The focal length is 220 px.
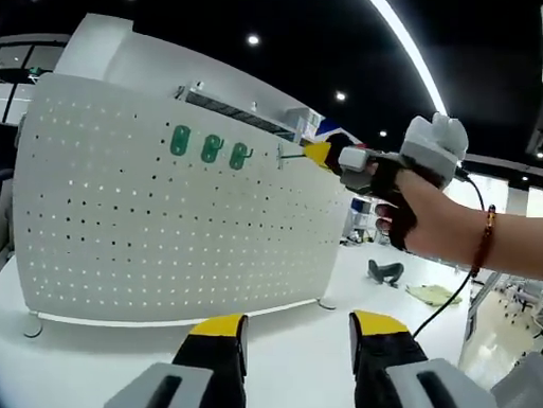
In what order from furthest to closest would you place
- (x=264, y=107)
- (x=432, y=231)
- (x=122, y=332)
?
(x=264, y=107) → (x=122, y=332) → (x=432, y=231)

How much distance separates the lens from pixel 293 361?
12.35 inches

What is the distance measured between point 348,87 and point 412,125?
142.80 inches

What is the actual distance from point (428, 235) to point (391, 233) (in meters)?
0.051

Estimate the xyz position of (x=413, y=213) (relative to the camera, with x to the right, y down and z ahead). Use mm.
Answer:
(147, 9, 200)

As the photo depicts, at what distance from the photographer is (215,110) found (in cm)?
246.3

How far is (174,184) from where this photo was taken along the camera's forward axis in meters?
0.310

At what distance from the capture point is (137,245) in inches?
11.38

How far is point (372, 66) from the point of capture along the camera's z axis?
2.427 m

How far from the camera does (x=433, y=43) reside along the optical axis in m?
1.494

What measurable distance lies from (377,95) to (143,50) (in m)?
3.528

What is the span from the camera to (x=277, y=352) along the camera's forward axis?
13.21 inches

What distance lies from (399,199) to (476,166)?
5.895 metres

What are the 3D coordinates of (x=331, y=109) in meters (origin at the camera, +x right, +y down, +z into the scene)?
(1.130, -1.834, 3.954)

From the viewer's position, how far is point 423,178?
0.196m

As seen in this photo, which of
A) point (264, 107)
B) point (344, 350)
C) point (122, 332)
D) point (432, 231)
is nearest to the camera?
point (432, 231)

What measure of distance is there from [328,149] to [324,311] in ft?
1.463

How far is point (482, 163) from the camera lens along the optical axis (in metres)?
3.363

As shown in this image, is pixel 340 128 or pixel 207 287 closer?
pixel 207 287

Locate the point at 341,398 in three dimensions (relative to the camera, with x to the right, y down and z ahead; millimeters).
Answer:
(95, 291, 227)

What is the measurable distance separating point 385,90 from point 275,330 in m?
3.655
